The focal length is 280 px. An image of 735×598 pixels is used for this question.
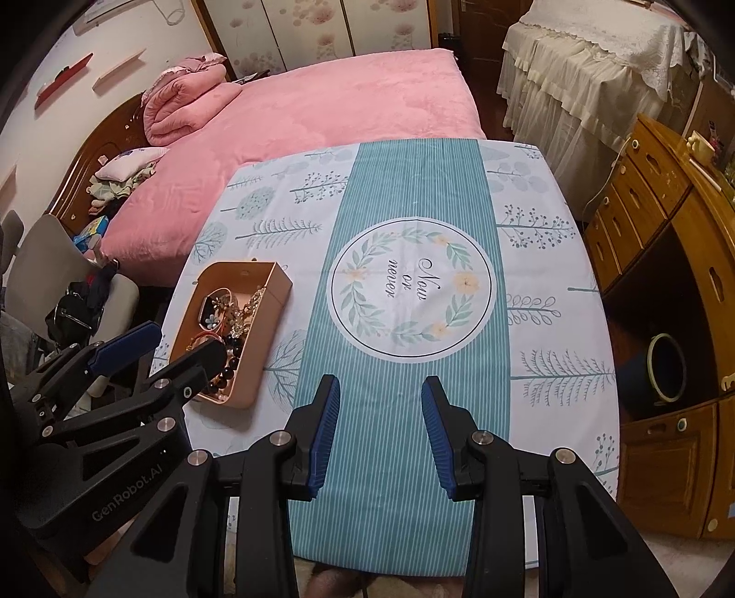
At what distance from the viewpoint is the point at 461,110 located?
2.411ft

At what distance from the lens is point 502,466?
0.219 feet

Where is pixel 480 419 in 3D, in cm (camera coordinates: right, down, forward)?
(10.2, 10.3, 25.9)

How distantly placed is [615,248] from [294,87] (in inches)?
69.50

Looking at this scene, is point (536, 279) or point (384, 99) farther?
point (384, 99)

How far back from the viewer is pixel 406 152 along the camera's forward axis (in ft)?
1.50

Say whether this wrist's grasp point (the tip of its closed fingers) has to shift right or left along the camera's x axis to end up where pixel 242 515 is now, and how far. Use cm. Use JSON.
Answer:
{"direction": "left", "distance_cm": 3.4}

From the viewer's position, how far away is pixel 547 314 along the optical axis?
292 mm

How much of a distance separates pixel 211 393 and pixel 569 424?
0.42 metres

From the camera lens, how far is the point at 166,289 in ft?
3.99

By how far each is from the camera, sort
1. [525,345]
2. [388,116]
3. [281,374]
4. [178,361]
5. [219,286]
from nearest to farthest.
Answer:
[178,361] → [525,345] → [281,374] → [219,286] → [388,116]

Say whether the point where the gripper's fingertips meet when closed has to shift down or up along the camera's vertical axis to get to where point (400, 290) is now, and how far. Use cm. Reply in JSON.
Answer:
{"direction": "up", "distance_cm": 6.8}

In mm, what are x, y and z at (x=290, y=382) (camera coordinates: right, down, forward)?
(-102, 75, 306)

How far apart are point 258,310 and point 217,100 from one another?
1.99 m

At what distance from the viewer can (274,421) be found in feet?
0.94

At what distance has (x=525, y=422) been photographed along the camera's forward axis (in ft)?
0.81

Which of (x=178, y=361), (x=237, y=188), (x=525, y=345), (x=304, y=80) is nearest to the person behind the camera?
(x=178, y=361)

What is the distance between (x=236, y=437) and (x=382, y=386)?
0.620 feet

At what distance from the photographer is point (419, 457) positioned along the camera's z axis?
25.2 centimetres

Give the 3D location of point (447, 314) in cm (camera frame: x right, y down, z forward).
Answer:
(7.7, -0.2, 31.2)

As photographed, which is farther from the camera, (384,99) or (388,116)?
(384,99)

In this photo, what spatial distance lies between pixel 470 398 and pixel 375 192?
13.01 inches

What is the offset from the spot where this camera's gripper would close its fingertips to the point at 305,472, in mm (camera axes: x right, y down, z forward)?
(-23, 8, -59)

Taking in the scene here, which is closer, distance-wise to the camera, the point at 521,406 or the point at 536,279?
the point at 521,406

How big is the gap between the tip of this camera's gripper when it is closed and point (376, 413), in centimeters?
16.1

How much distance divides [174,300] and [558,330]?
0.58m

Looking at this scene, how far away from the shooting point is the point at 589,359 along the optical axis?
0.26 meters
